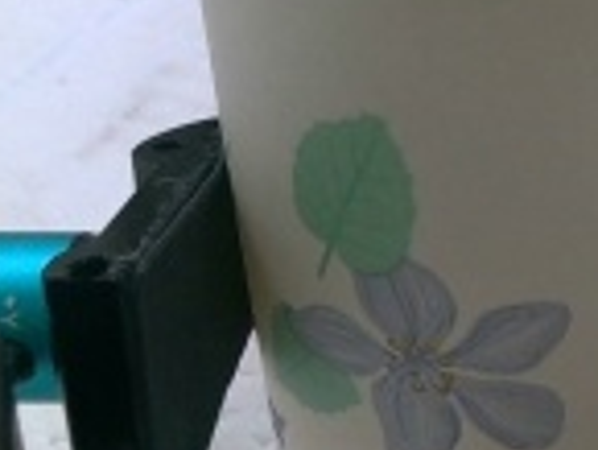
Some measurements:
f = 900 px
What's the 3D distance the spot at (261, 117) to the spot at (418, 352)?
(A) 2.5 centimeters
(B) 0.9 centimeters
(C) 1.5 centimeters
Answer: (A) 2.5 centimeters
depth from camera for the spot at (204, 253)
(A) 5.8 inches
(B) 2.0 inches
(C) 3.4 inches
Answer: (C) 3.4 inches
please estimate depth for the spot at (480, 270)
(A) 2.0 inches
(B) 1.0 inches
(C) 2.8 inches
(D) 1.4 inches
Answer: (C) 2.8 inches
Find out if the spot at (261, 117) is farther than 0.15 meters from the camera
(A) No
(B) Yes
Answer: (A) No
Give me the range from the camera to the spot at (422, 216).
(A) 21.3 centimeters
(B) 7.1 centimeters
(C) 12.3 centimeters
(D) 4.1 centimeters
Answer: (B) 7.1 centimeters
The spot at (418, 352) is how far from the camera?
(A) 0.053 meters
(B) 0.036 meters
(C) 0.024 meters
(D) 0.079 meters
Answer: (D) 0.079 meters
